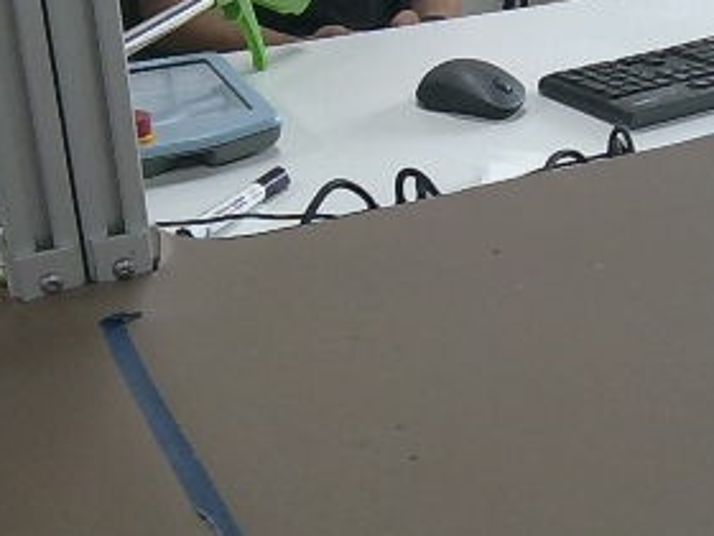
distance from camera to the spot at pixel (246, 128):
986 mm
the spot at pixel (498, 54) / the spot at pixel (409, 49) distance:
100 mm
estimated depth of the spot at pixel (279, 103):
1127 mm
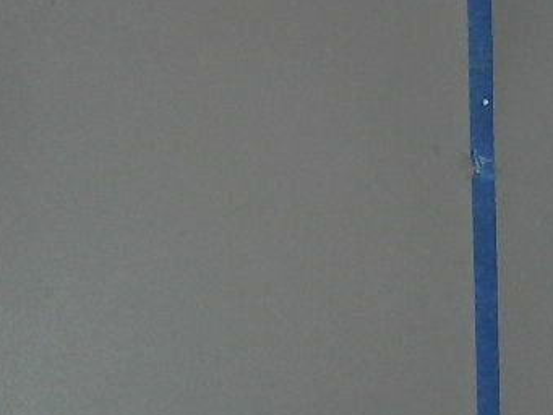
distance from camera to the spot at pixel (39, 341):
338 mm
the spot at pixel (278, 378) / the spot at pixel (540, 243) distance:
128 mm
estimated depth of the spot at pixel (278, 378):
337 mm
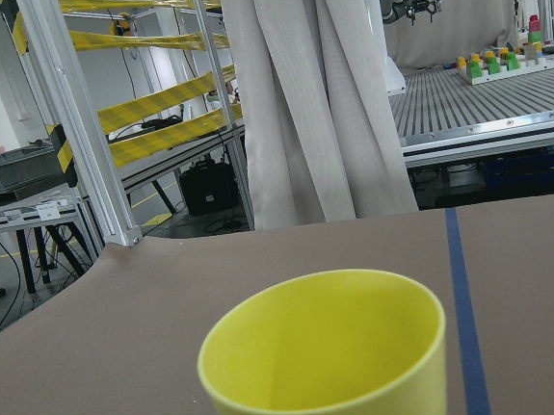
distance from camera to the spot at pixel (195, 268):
469 mm
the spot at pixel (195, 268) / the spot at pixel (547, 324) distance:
324 mm
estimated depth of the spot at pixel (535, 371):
219 mm
